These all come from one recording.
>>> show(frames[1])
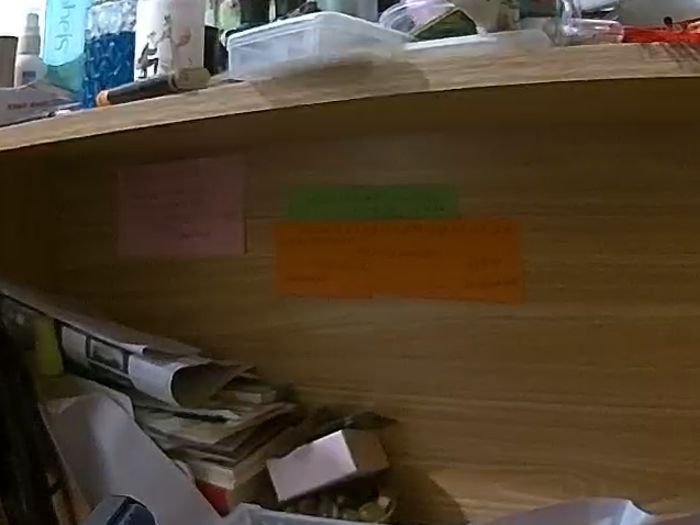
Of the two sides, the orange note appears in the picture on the right.
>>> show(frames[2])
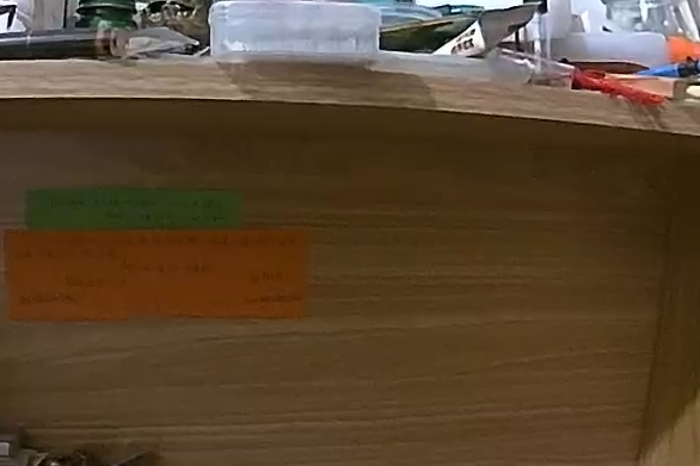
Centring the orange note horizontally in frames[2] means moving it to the right.
